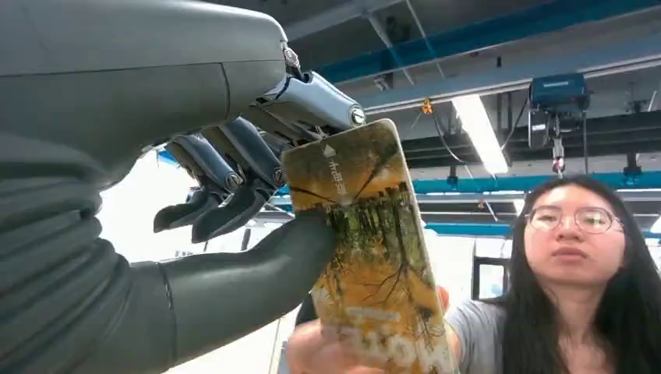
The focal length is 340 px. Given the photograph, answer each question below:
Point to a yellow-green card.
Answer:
[366,258]

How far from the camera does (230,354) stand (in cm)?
50.6
